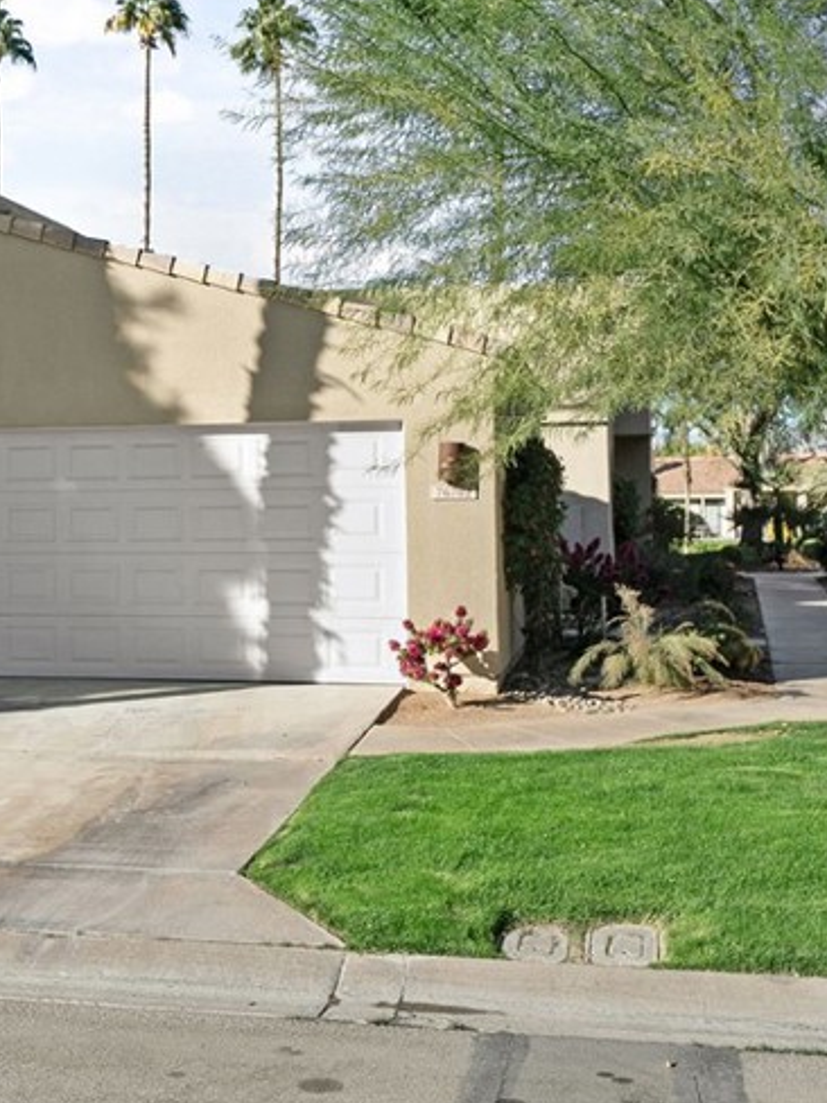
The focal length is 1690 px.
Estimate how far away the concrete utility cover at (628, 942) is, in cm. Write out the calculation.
Endpoints: (584, 945), (663, 945)
True size ≈ 32.9 cm
Size in pixels = 663 - 584 = 79 px
Distance = focal length × true size / size in pixels = 1690 × 32.9 / 79 = 703.8 cm
